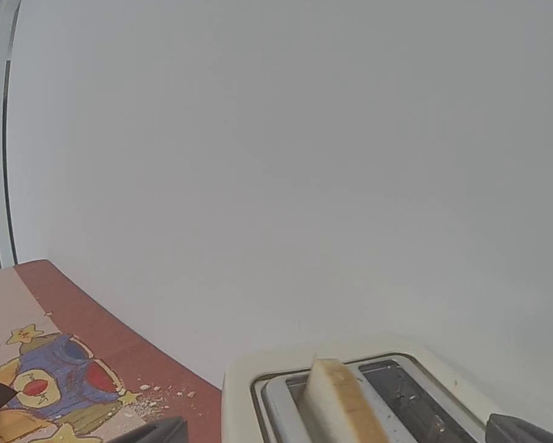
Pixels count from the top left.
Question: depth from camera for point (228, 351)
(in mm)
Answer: Depth: 334 mm.

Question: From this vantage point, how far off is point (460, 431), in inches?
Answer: 4.1 in or so.

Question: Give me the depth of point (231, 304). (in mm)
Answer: Close to 317 mm.

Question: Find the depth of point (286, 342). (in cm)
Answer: Close to 27.4 cm.

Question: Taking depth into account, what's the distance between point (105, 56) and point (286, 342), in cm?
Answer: Roughly 54.0 cm.

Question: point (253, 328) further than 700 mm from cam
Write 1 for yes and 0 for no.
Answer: 0

